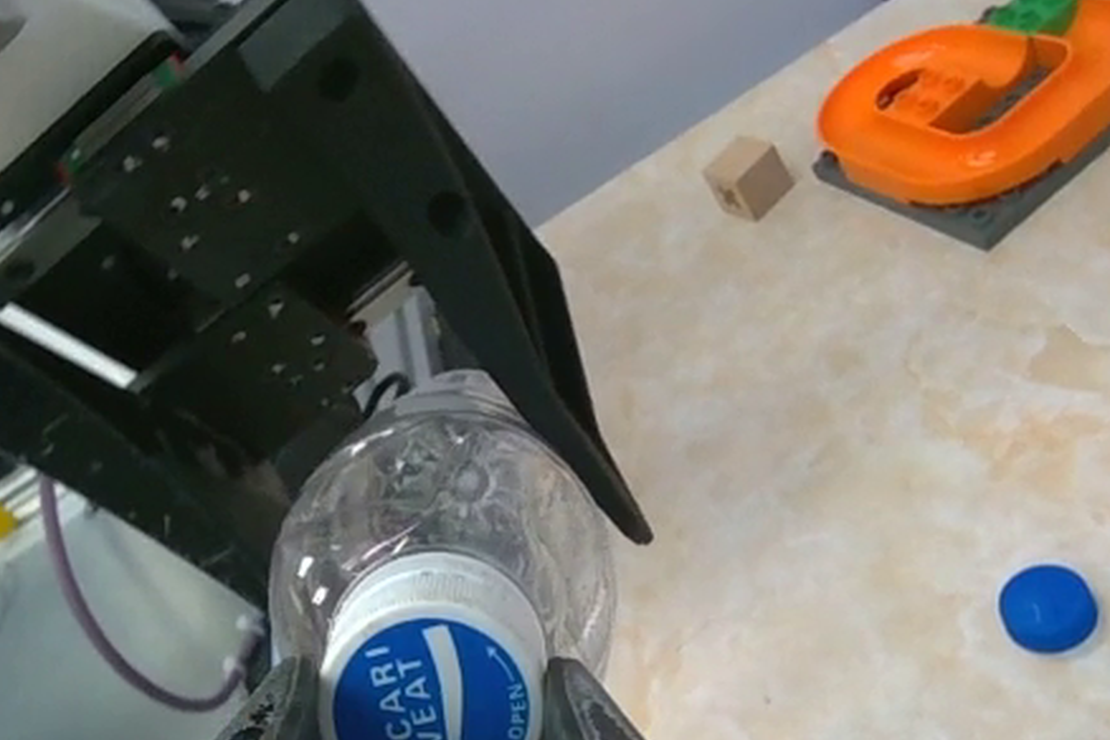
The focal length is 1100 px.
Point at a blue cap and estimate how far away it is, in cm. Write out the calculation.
Location: (1047, 601)
Opposite edges: (1049, 566), (1049, 652)
Size in the image = 652 - 566 = 86 px
Physical size ~ 3.0 cm
Distance from the camera = focal length * physical size / size in the image = 1100 * 3.0 / 86 = 38.4 cm
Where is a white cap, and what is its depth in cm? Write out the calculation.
Location: (434, 655)
Opposite edges: (323, 685), (541, 685)
Size in the image = 541 - 323 = 218 px
Physical size ~ 2.7 cm
Distance from the camera = focal length * physical size / size in the image = 1100 * 2.7 / 218 = 13.6 cm
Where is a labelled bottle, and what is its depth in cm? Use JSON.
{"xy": [442, 584], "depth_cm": 14.0}
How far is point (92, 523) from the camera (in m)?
0.837
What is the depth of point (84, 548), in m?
0.822
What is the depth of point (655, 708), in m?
0.459
